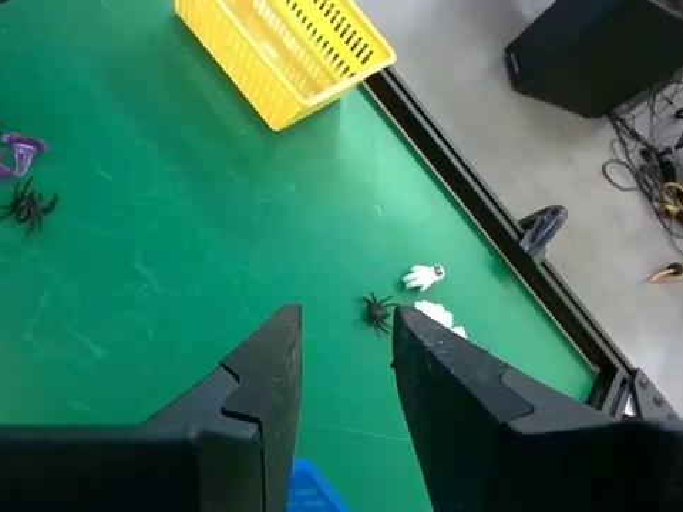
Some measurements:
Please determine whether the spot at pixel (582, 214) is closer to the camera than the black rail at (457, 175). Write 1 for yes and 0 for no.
0

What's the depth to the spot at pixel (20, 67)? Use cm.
27.5 cm

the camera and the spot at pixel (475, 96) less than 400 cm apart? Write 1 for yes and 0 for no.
1

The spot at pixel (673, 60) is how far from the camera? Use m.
2.036 m

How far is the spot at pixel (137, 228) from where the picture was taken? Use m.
0.276 m

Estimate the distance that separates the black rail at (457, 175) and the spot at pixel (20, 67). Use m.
0.336 m

